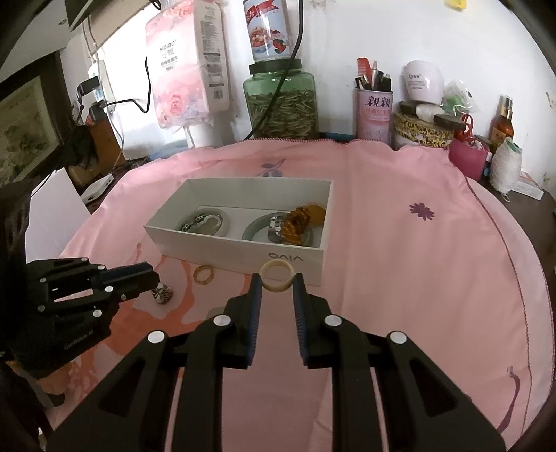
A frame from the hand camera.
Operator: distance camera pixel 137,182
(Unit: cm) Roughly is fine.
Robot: 38 cm
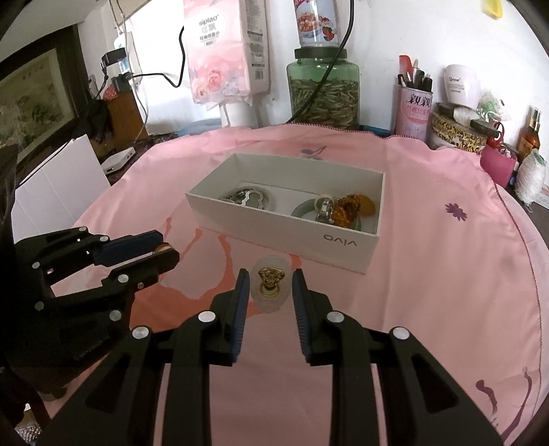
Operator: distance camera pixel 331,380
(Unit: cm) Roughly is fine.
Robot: 11 cm
